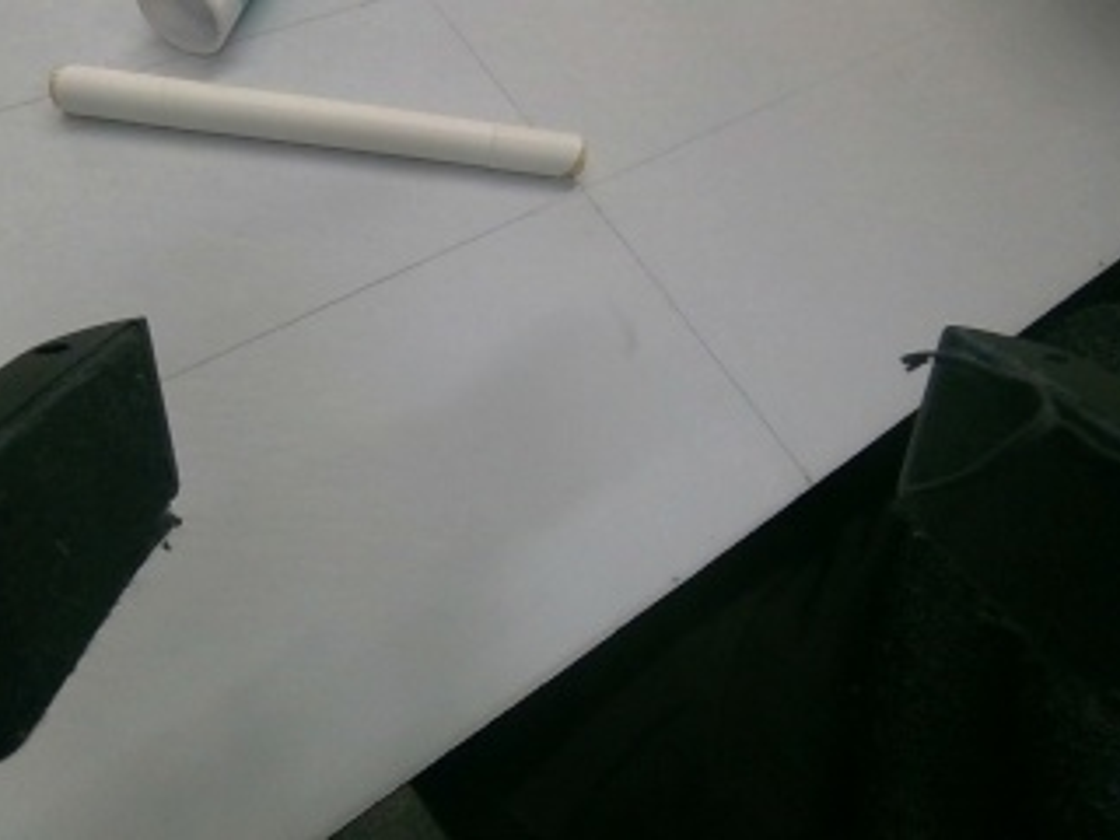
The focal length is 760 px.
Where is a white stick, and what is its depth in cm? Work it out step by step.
Pixel: (106, 96)
Edges: (49, 86), (583, 159)
Size in the image = sqrt((583 - 49)^2 + (159 - 86)^2) = 539 px
Physical size ≈ 14.6 cm
Distance from the camera = focal length * physical size / size in the image = 760 * 14.6 / 539 = 20.6 cm
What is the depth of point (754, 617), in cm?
24.0
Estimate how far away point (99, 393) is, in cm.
7.9
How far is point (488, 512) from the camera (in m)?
0.184
